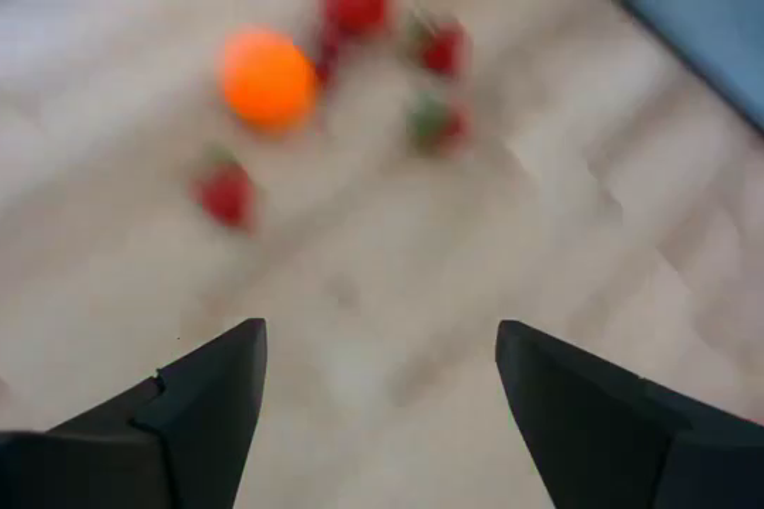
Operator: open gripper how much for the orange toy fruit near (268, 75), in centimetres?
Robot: That'd be about 5 centimetres.
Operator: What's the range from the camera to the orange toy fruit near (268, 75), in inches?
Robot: Its depth is about 10 inches.
